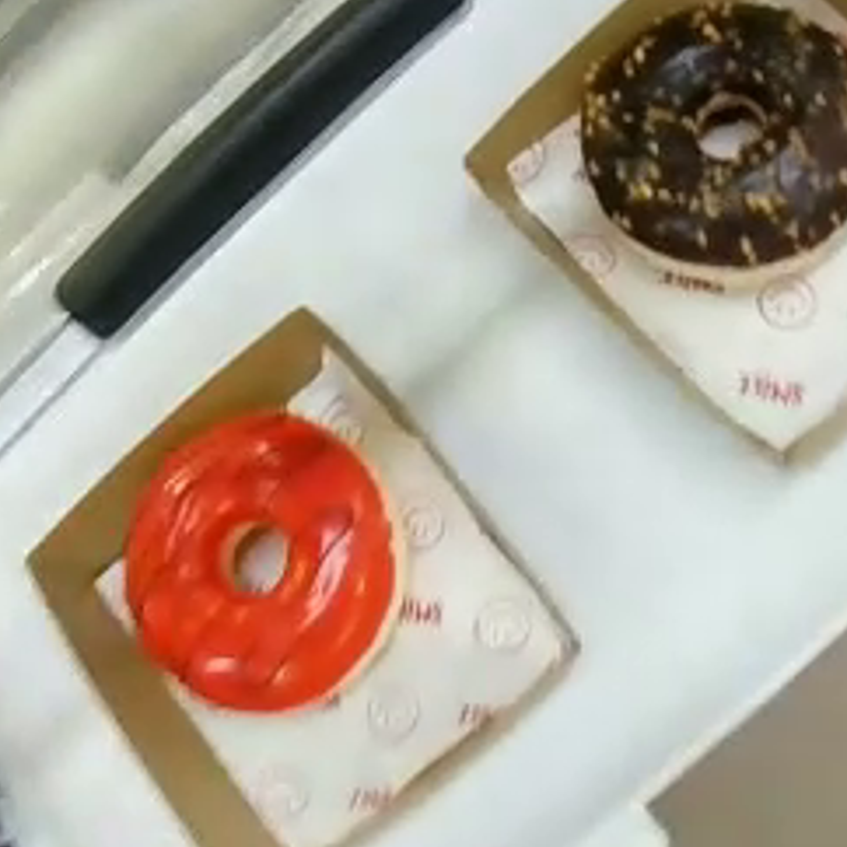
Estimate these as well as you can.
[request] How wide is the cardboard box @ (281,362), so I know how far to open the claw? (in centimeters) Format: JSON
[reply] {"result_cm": 13.5}
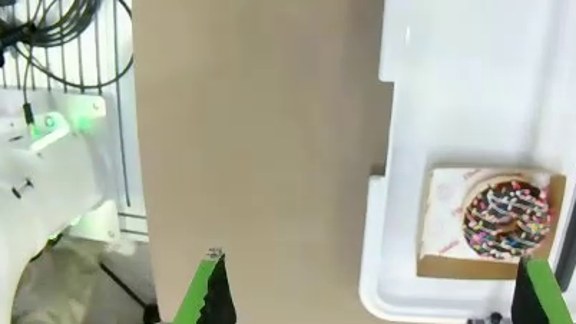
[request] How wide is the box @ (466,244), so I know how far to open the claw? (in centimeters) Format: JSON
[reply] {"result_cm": 14.0}
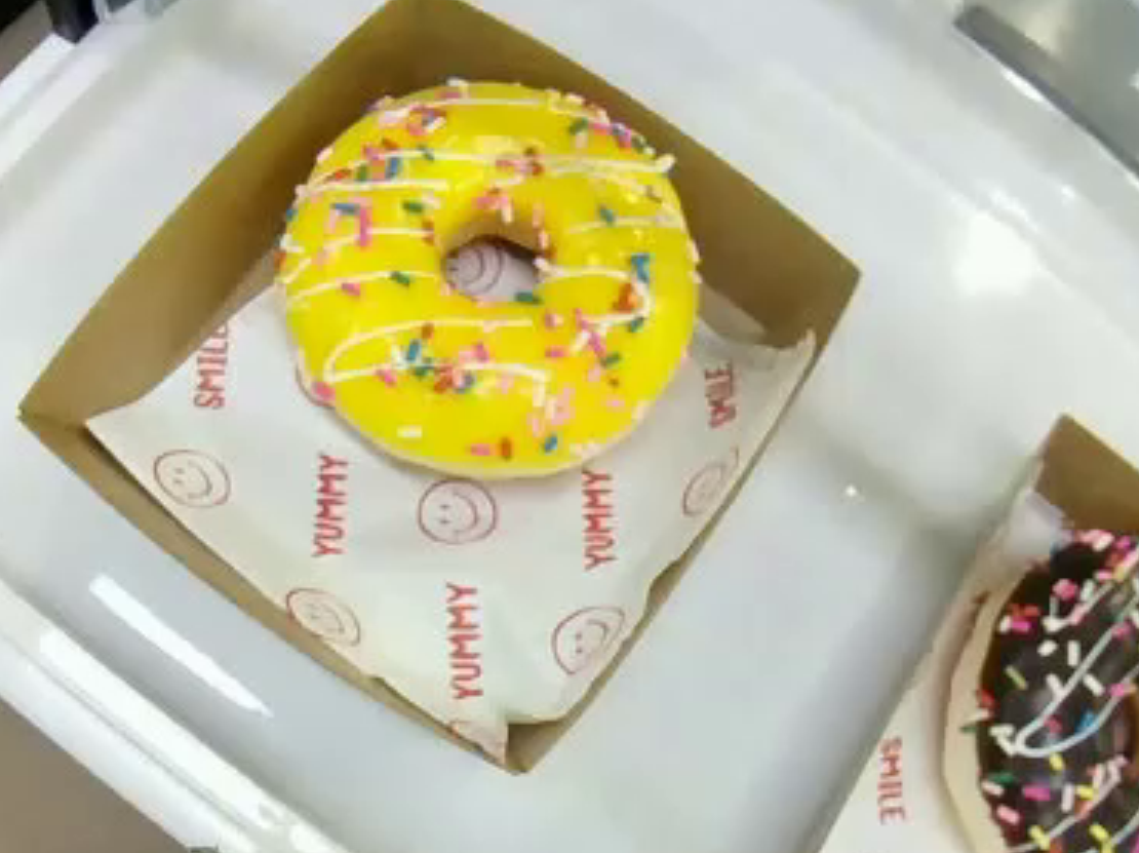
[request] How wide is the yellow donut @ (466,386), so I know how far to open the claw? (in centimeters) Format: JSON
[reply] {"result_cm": 9.0}
